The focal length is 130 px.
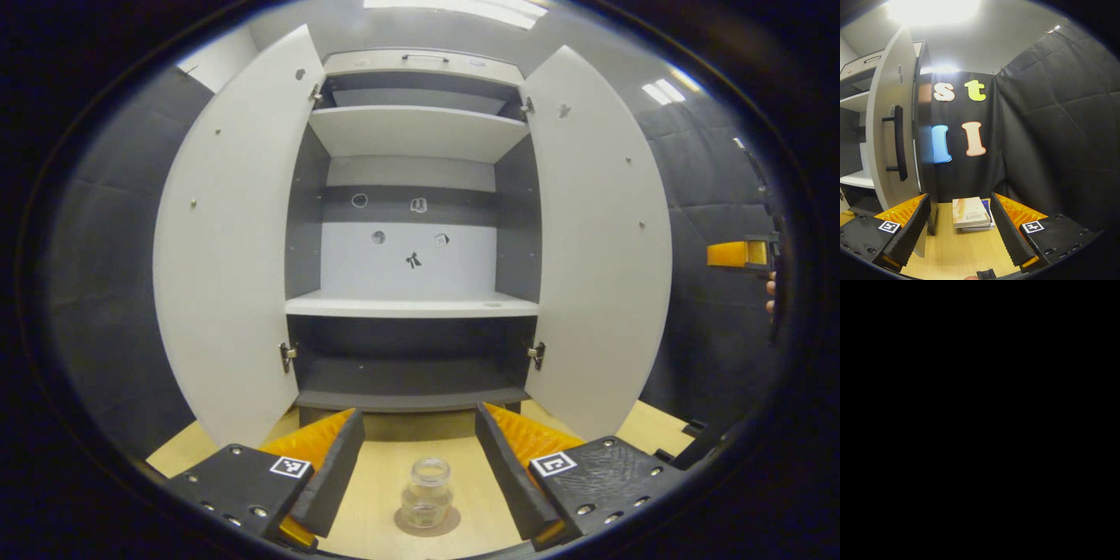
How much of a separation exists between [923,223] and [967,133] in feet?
3.031

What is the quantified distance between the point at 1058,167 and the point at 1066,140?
7.13 inches

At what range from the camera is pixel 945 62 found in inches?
42.05

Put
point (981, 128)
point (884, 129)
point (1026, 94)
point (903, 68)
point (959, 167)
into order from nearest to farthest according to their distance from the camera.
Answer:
point (884, 129) < point (903, 68) < point (1026, 94) < point (959, 167) < point (981, 128)

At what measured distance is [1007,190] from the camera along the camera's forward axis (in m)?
1.043

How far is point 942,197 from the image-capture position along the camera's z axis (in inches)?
34.26

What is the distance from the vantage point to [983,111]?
1.105 metres

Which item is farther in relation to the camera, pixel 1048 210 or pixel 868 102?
pixel 1048 210

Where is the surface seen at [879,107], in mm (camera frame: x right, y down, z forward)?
(-170, -66, 156)

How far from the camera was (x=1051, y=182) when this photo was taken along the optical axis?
2.154 ft

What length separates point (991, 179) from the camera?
1065mm

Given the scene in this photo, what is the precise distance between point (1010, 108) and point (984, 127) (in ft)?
0.972

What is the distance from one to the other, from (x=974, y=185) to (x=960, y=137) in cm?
47.7

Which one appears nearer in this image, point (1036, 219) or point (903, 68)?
point (1036, 219)

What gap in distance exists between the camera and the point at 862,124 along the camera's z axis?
0.549 metres

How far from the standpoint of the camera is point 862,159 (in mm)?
554

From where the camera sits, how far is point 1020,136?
938mm

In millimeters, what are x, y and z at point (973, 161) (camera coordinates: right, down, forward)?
(-50, 201, 1003)

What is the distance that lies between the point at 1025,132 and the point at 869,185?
101.4 cm

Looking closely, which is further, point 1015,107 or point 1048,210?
point 1015,107

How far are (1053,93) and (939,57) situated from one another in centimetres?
121.7

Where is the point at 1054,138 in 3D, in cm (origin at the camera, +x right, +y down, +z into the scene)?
(45.2, -1.5, 64.8)

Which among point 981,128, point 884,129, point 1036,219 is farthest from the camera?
point 981,128
